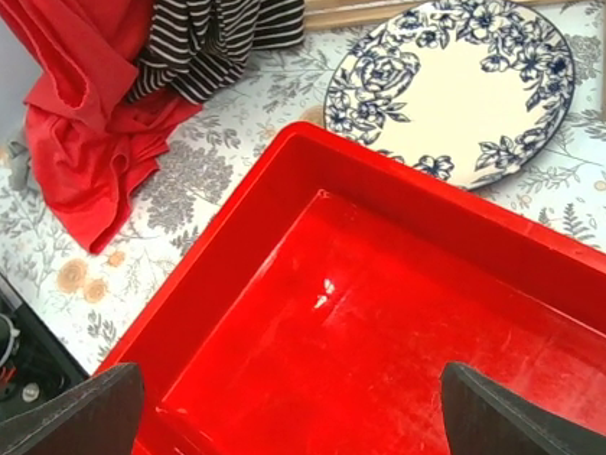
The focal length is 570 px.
Along the tool axis, the floral plate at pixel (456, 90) sits beyond the tool tip by forty centimetres.
Along the tool axis, the red cloth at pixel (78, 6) sits beyond the tool tip by forty centimetres.
The left/right gap between the gripper fingers and the floral plate measures fifteen centimetres right.
